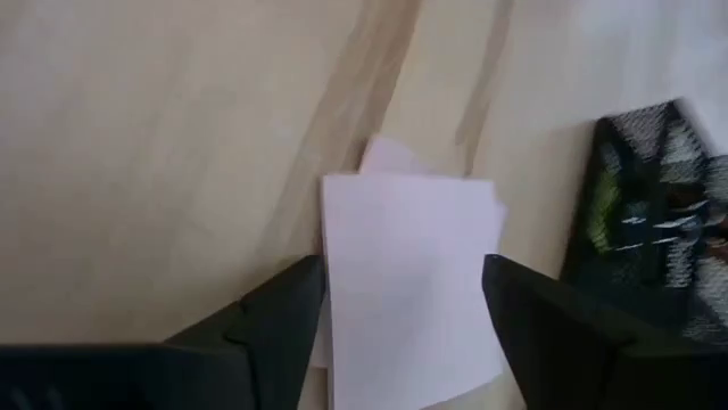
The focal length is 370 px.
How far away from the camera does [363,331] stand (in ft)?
0.38

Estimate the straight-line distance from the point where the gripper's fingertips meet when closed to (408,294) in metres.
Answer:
0.02

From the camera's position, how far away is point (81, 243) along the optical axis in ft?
0.26

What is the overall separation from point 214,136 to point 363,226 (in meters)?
0.05

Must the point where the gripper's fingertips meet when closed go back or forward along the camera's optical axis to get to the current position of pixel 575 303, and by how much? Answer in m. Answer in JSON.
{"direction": "back", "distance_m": 0.038}

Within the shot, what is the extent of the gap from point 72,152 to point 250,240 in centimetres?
4.4

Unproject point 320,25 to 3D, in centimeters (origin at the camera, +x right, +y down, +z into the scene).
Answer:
(-1.5, -5.7, 11.7)

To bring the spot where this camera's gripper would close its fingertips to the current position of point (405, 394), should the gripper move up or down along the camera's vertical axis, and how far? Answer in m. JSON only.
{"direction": "down", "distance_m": 0.045}

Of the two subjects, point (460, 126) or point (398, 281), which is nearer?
point (398, 281)

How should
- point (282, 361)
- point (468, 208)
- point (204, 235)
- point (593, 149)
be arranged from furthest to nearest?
point (593, 149) → point (468, 208) → point (204, 235) → point (282, 361)

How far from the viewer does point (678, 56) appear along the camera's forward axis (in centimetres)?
29.9

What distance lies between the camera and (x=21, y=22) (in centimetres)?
7.7

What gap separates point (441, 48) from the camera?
0.15 metres

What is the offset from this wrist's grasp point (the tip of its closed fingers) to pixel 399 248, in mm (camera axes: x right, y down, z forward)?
(1, -4, 16)

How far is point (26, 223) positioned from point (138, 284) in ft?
0.08

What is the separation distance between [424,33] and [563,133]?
0.330ft

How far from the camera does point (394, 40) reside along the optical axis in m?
0.13

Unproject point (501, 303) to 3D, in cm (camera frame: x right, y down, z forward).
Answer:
(3.4, 2.4, 9.2)

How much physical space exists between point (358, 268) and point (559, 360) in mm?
62

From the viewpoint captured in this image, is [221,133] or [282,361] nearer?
[282,361]

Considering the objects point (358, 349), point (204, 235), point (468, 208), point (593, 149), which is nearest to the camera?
point (204, 235)

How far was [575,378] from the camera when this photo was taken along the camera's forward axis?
0.214ft

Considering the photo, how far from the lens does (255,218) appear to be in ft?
0.33

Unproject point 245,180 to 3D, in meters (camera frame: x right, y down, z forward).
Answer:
(-0.033, -0.007, 0.100)

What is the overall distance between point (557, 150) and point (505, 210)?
56 mm

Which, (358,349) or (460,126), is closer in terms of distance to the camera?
(358,349)

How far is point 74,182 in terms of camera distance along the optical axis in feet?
0.26
